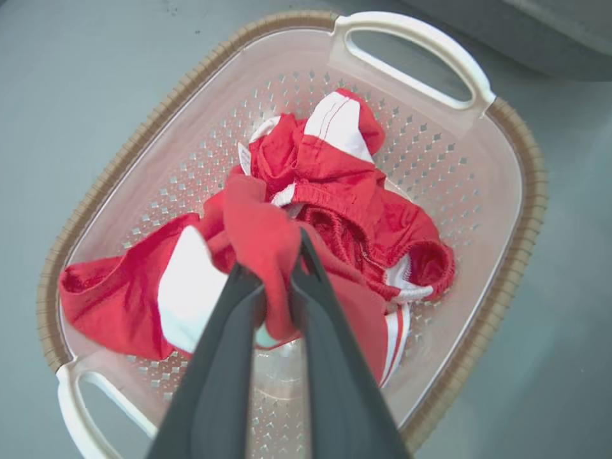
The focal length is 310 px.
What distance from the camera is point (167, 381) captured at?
209 mm

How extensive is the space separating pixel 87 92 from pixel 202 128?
292 millimetres

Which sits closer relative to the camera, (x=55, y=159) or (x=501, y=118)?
(x=501, y=118)

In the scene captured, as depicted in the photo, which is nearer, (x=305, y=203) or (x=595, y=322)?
(x=305, y=203)

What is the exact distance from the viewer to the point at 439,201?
0.303m

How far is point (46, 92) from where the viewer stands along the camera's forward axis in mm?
387

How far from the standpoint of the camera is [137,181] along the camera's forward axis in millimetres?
202

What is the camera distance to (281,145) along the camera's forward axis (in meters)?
0.266

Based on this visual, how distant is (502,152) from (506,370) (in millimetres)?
227

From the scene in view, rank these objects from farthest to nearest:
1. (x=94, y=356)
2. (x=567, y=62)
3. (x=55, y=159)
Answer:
(x=55, y=159), (x=567, y=62), (x=94, y=356)

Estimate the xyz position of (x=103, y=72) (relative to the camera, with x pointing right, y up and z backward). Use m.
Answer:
(-0.278, 0.217, -0.389)

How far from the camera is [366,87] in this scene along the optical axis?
256 mm

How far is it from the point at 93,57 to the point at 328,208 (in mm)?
415

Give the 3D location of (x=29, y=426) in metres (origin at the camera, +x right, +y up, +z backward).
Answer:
(-0.310, -0.225, -0.310)

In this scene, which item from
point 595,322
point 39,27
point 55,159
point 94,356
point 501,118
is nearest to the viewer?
point 94,356

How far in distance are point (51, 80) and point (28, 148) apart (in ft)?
0.352

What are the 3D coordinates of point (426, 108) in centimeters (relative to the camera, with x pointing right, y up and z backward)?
(9.0, 9.1, -24.4)

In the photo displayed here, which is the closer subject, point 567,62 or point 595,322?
point 567,62

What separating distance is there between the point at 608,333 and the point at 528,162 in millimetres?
252

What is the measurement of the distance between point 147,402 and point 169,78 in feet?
1.229

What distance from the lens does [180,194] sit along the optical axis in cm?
24.3

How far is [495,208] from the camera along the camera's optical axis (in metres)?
0.236

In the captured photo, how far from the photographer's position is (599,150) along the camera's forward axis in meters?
0.367
